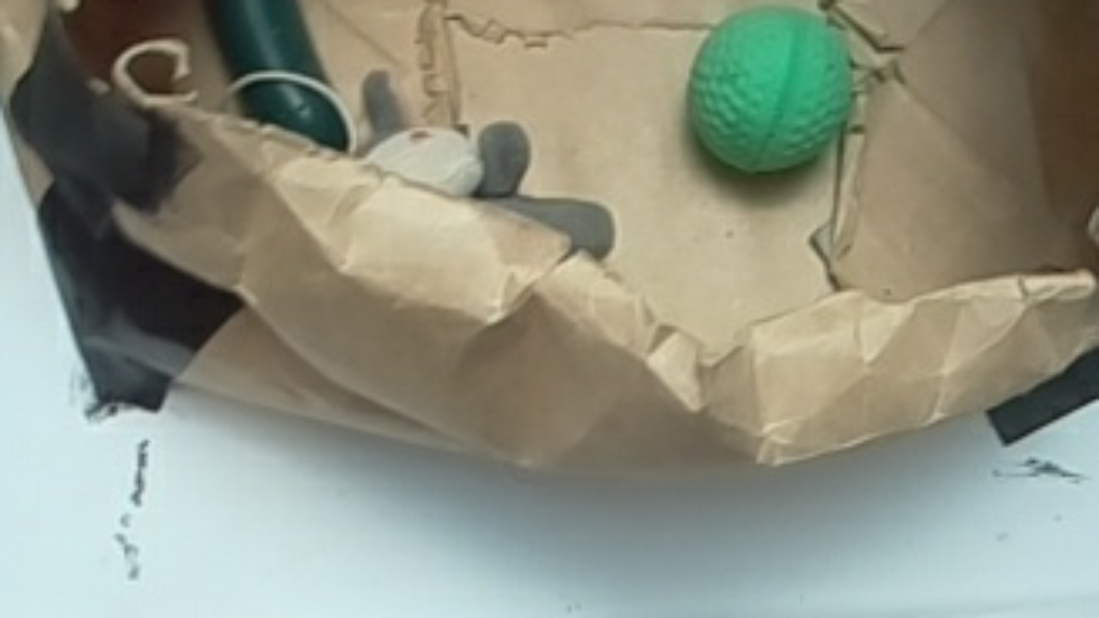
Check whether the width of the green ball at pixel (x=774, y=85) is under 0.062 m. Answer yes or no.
yes
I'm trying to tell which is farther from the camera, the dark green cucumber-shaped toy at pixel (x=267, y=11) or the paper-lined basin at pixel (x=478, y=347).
the dark green cucumber-shaped toy
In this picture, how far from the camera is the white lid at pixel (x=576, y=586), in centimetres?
29.2 cm
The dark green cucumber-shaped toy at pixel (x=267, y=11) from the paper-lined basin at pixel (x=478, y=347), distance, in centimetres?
15.7 cm
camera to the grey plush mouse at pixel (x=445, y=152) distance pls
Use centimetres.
26.5 cm
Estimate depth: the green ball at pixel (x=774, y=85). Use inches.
10.5 in
